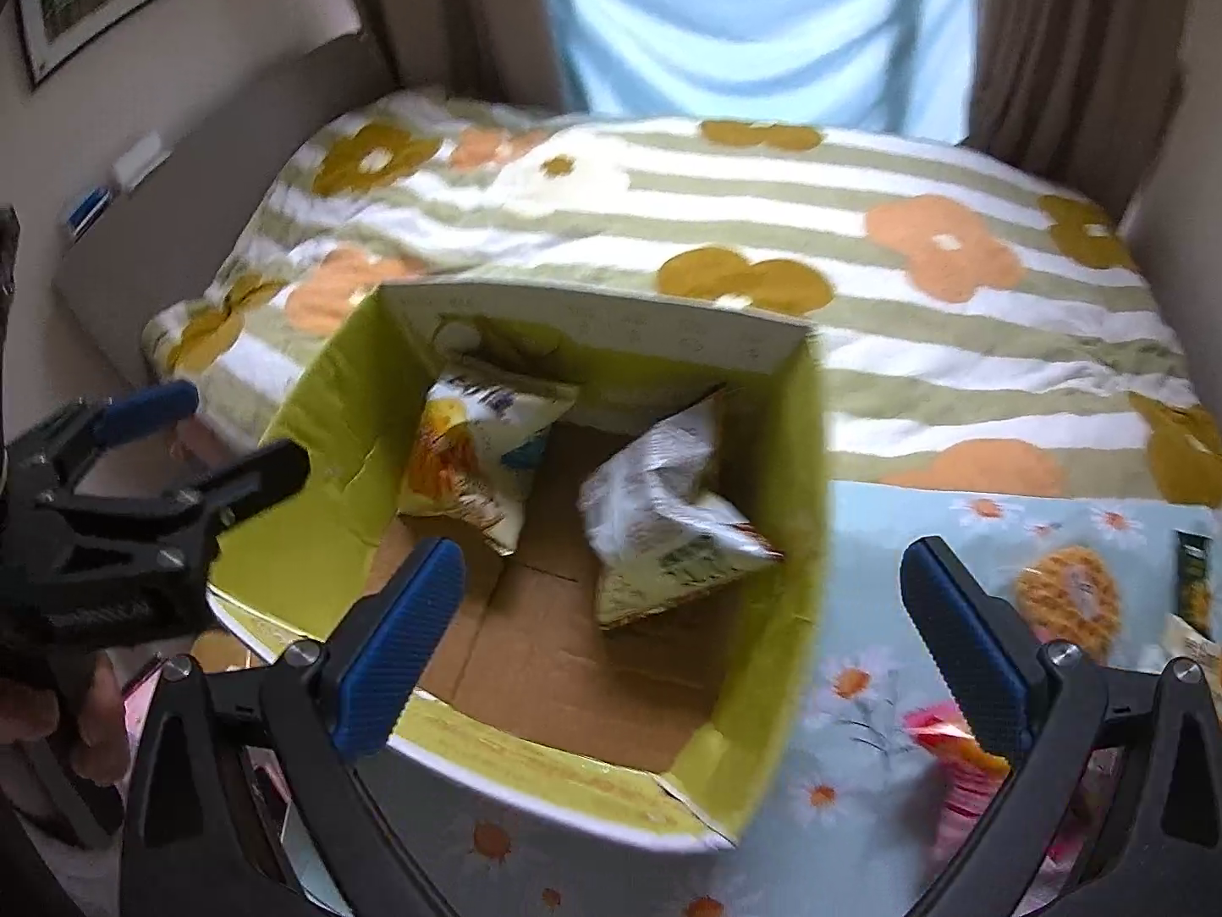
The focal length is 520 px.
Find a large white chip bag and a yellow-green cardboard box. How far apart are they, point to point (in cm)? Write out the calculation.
Large white chip bag: pixel (669, 541), depth ≈ 23.8 cm
Yellow-green cardboard box: pixel (288, 576), depth ≈ 24.5 cm
Gap across the image ≈ 24.7 cm
Depth gap = 24.5 - 23.8 = 0.7 cm
Straight-line distance = √(gap across the image² + depth gap²) = √(24.7² + 0.7²) = 24.7 cm
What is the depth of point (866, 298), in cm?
69.3
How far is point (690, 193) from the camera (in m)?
0.862
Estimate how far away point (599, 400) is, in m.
0.338
